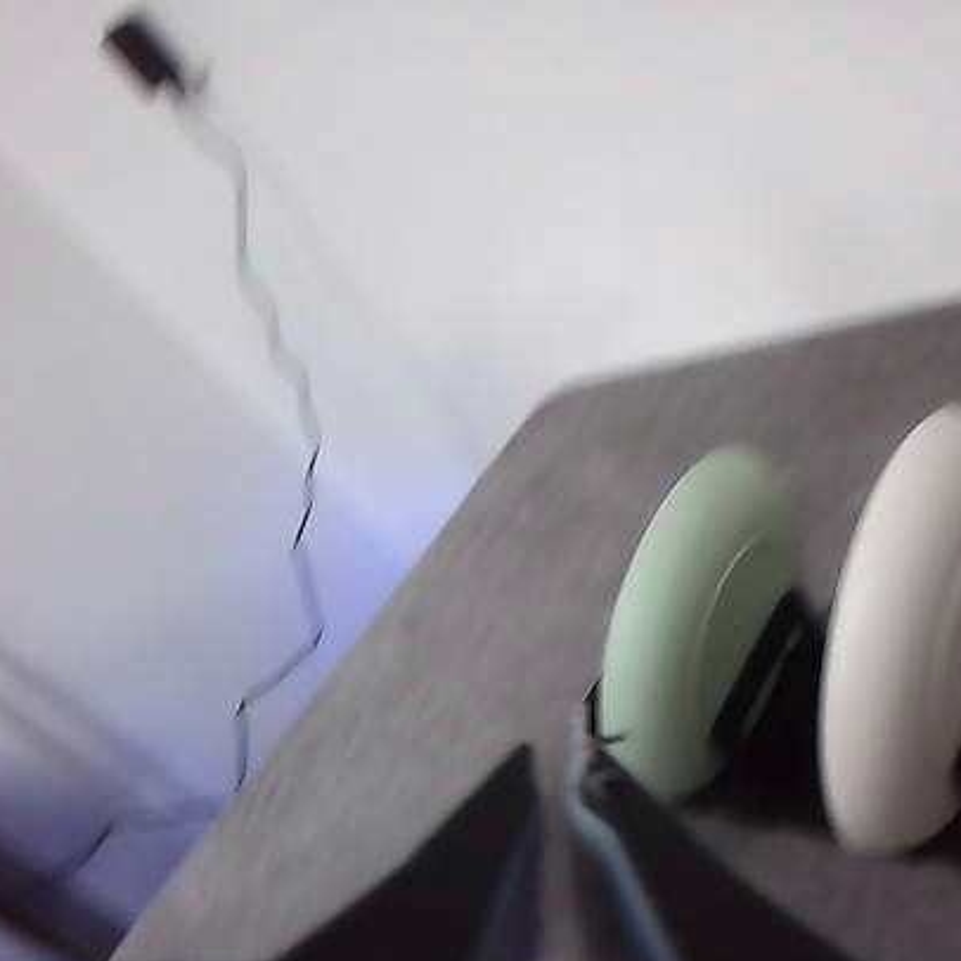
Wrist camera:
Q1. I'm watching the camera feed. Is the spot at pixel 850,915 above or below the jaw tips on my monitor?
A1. below

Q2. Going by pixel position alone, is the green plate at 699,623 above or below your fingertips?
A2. above

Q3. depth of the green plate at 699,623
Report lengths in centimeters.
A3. 50.5 centimetres

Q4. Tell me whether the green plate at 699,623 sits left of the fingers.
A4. no

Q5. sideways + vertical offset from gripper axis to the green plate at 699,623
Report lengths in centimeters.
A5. right by 6.5 centimetres, down by 13.6 centimetres

